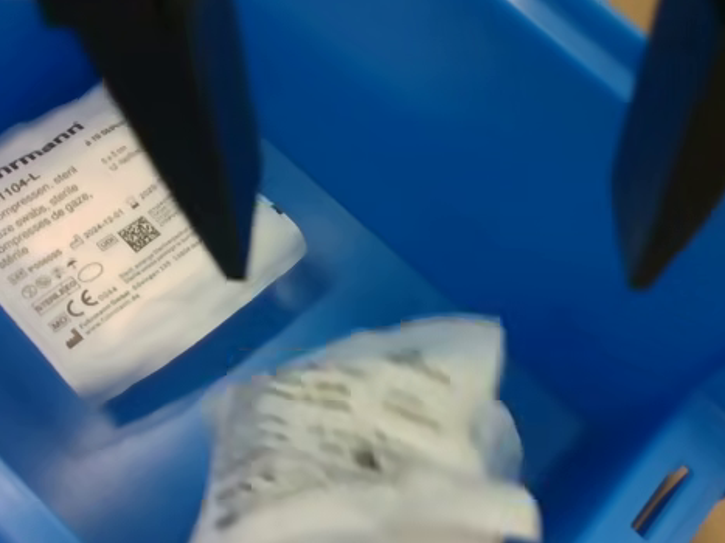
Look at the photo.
**Question:** depth of point (154, 478)
Answer in a sentence.
**Answer:** The range from the camera to point (154, 478) is 257 mm.

**Question:** In this picture, how far from the camera is point (17, 297)? Answer in a sentence.
**Answer:** From the lens, point (17, 297) is about 249 mm away.

**Question:** camera distance: point (275, 190) less than point (104, 526)? Return a boolean.
**Answer:** False

**Question:** What is the direct line distance between point (275, 190) and point (17, 297)? Answer in a sentence.
**Answer:** The Euclidean distance from point (275, 190) to point (17, 297) measures 89 mm.

**Question:** Give the depth of point (81, 210) relative to the camera. Answer in a sentence.
**Answer:** Point (81, 210) has a depth from the camera of 261 mm.

